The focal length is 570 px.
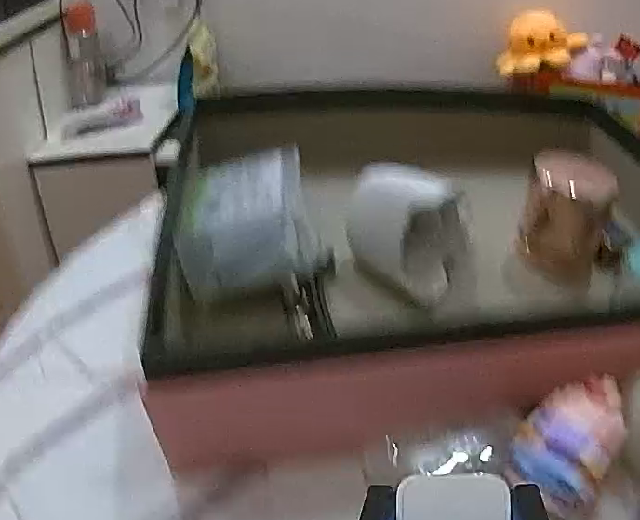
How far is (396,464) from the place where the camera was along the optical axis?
0.20 meters

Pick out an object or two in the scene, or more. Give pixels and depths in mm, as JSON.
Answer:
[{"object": "pink storage box", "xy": [294, 400], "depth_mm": 183}, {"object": "copper cup", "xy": [568, 214], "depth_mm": 271}, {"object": "pale blue container", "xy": [243, 223], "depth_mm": 252}]

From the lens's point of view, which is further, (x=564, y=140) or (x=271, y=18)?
(x=271, y=18)

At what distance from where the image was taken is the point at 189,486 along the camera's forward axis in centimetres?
19.1

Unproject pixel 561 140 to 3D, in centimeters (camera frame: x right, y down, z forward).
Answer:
(17.2, -9.3, 39.1)

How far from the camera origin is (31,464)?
19.6cm

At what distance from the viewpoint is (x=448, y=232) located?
0.27 metres

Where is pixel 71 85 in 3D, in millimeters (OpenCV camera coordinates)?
(-630, -445, 1291)

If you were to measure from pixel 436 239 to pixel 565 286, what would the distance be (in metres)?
0.07

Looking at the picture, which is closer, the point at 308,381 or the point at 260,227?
the point at 308,381

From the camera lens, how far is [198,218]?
247 mm

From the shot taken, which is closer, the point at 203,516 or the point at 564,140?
the point at 203,516

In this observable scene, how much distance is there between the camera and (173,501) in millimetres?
185

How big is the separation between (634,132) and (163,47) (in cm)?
129.4

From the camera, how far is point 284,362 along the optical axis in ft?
0.57

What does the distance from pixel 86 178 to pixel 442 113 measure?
98.7 cm

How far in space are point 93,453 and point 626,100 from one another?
1.32m

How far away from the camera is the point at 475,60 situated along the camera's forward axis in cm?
136.4
